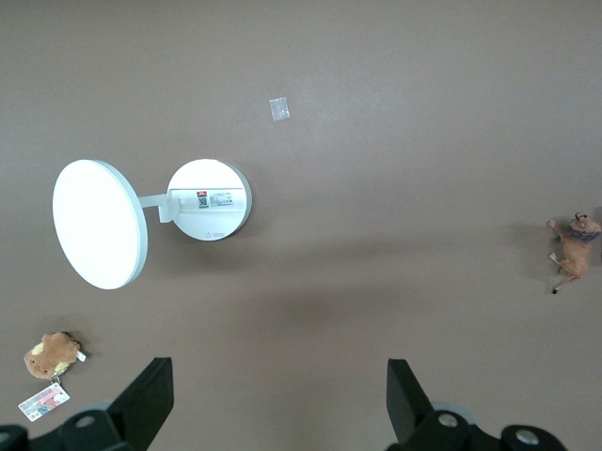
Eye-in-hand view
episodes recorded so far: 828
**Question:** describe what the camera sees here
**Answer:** A white device with two round discs joined by an arm, a small brown plush with a tag, a toy lion figure and a small clear square lie on a plain surface, with two black gripper fingers at the bottom edge.

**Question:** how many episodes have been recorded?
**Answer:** 828 episodes

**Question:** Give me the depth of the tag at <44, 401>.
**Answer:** 0.634 meters

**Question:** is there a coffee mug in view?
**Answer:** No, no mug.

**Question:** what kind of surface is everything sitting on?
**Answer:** A plain, smooth grey-beige surface.

